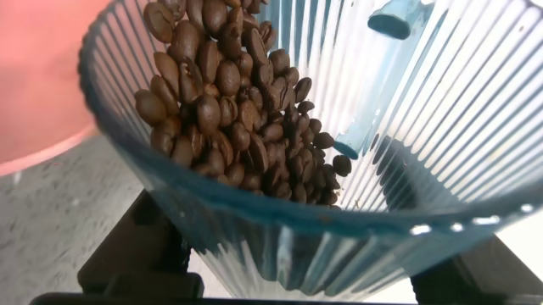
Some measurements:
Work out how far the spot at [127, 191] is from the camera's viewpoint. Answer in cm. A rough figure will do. Somewhere near 20 cm.
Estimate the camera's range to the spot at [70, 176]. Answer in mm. Roughly 156 mm from the viewpoint.
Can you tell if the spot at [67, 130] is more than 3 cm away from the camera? yes
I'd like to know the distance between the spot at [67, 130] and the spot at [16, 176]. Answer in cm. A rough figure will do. Close to 8 cm.
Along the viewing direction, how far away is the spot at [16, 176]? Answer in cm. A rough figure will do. About 13 cm from the camera.
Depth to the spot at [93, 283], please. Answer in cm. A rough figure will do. Approximately 6 cm.
